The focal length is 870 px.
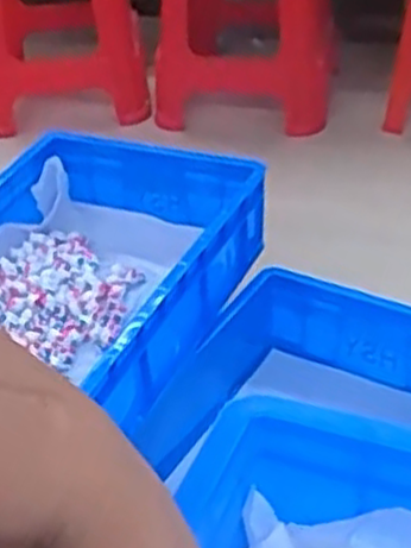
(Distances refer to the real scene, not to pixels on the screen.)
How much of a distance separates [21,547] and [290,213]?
1.552m

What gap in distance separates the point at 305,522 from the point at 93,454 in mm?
235

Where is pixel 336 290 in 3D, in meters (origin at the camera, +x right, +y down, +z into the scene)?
(0.213, 0.030, 1.437)

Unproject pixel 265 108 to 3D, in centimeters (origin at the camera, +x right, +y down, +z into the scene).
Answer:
(15.1, -40.5, 231.7)

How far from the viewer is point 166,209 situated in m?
1.584

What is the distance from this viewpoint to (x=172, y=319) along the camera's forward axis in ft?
4.178

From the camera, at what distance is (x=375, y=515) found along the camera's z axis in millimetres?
484

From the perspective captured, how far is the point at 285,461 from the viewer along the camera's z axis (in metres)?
0.499

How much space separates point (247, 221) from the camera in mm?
1480

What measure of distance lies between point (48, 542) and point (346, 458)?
0.749ft

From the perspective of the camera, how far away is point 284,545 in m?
0.475

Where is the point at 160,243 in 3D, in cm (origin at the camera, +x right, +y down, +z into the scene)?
(-7.9, -5.0, 158.2)

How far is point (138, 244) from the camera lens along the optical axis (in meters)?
1.598

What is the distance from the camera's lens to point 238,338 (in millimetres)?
1503

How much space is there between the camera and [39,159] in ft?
5.385

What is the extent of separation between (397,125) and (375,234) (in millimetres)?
611
